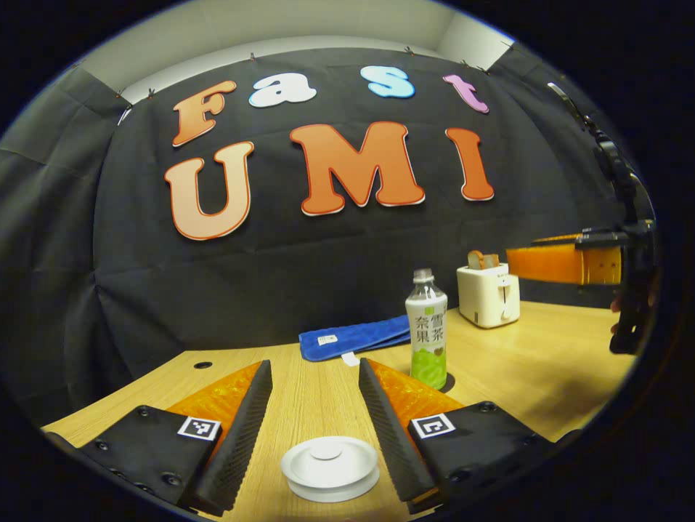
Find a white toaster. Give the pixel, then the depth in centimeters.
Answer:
(488, 294), 49.7 centimeters

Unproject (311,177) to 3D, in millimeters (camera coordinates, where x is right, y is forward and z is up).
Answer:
(-94, 617, 272)

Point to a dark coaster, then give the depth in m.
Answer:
(449,382), 0.327 m

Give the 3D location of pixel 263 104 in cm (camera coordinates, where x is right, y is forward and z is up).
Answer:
(-25.7, 59.1, 61.9)

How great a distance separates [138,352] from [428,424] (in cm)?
91.8

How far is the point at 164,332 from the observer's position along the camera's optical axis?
0.58 meters

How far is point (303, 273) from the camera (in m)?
0.65

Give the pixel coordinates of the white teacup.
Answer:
(330, 485)

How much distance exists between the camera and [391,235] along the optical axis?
0.66 meters

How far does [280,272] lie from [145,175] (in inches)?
25.52

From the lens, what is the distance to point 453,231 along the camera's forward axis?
2.212 feet

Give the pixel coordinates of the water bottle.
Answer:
[427,330]

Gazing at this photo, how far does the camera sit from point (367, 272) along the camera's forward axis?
66.3cm

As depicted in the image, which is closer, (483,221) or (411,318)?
(411,318)

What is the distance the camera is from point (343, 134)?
2.022 feet

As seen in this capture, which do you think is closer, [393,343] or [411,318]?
[411,318]

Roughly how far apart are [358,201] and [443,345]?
480 millimetres

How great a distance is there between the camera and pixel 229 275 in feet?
2.04

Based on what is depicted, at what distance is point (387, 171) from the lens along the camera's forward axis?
0.63 m

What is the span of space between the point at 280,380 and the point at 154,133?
41.64 inches

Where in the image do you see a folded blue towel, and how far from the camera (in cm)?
(354, 337), 59.2 cm

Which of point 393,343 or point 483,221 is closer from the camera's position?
point 393,343
